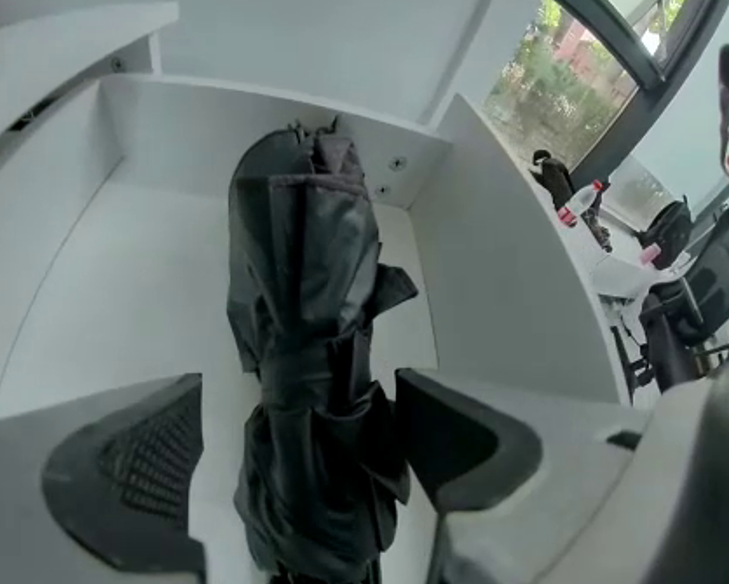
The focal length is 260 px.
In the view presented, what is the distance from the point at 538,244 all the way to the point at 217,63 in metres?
0.558

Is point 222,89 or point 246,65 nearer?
point 222,89

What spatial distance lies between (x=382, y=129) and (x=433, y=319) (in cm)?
14.8

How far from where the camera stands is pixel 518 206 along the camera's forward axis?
0.460 ft

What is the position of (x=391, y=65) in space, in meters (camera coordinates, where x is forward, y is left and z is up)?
(0.381, -0.071, 0.404)

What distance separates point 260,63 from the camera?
0.341 m

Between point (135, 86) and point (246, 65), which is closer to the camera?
point (135, 86)

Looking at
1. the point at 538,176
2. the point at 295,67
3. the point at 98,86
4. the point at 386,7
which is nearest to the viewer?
the point at 98,86

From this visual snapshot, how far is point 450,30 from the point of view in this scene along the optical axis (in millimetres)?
329

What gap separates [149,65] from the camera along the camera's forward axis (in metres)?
0.108

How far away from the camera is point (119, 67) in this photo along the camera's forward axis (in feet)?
0.315

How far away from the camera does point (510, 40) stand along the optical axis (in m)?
0.340

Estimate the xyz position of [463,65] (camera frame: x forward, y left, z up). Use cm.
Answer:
(38.4, -20.8, 40.4)

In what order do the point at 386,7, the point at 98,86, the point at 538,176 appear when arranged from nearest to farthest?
the point at 98,86, the point at 386,7, the point at 538,176

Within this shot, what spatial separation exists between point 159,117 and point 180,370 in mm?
183

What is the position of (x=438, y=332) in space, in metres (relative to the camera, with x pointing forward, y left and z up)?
(0.201, -0.055, -0.030)

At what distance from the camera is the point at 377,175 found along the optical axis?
0.211m

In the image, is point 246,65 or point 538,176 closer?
point 246,65

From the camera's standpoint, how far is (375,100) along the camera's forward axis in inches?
17.39

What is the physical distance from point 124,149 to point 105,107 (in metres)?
0.041

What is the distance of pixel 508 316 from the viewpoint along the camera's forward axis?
14.6 cm

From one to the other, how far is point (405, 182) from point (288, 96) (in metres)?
0.121

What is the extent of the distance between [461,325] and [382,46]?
47.4cm
